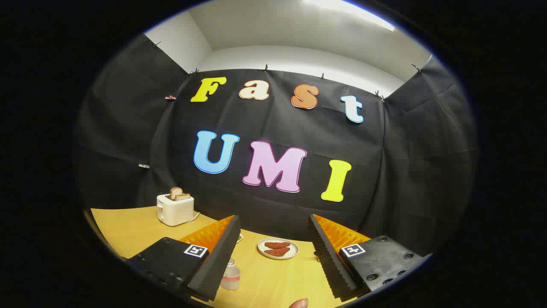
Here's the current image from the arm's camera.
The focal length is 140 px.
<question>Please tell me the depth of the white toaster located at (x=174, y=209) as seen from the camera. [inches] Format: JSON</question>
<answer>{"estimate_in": 19.4}</answer>
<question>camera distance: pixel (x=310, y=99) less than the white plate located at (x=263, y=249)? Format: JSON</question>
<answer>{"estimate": false}</answer>
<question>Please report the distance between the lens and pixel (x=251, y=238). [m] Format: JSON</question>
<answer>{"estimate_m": 0.587}</answer>
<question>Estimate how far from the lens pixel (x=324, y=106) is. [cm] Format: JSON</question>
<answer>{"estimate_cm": 87.3}</answer>
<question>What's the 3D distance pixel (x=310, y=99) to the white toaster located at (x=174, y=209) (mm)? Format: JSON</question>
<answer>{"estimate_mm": 1125}</answer>
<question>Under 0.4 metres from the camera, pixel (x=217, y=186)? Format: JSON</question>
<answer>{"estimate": false}</answer>
